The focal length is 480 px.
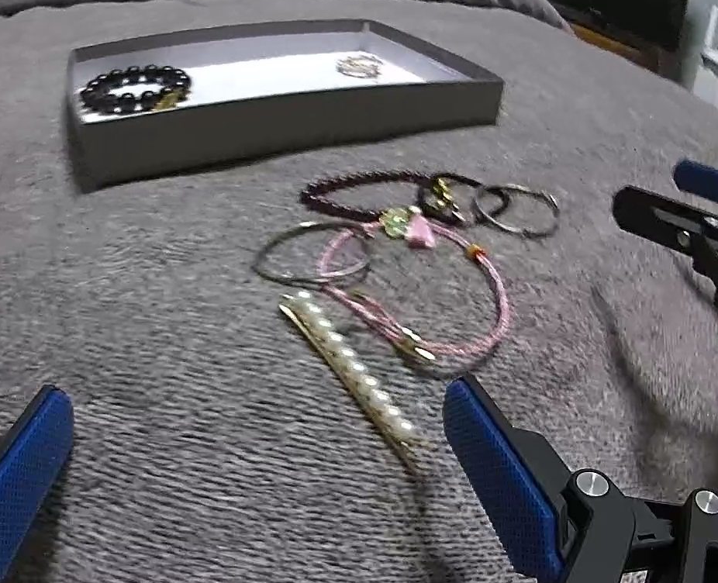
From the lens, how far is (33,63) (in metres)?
0.360

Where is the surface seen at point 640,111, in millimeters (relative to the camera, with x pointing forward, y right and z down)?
(471, 349, -199)

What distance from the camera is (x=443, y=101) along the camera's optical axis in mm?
302

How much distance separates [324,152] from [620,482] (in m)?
0.221

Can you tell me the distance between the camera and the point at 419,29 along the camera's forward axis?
602 mm

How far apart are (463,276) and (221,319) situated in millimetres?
92

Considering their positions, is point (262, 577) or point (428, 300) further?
point (428, 300)

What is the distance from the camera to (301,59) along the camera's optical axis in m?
0.406

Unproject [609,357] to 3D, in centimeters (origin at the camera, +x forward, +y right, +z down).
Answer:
(17.6, 10.4, 2.8)

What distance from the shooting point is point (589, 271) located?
0.205 m

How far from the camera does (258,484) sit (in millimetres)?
117

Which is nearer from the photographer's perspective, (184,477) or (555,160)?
(184,477)

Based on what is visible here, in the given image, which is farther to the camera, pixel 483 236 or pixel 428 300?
pixel 483 236

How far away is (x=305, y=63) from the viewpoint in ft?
1.312

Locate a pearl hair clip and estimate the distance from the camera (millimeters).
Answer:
(355, 377), 140 millimeters

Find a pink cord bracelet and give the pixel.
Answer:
(415, 286)

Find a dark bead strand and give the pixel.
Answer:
(355,193)

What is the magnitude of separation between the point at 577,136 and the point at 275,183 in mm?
259

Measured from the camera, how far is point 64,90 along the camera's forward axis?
310mm

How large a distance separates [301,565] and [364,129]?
24.1cm
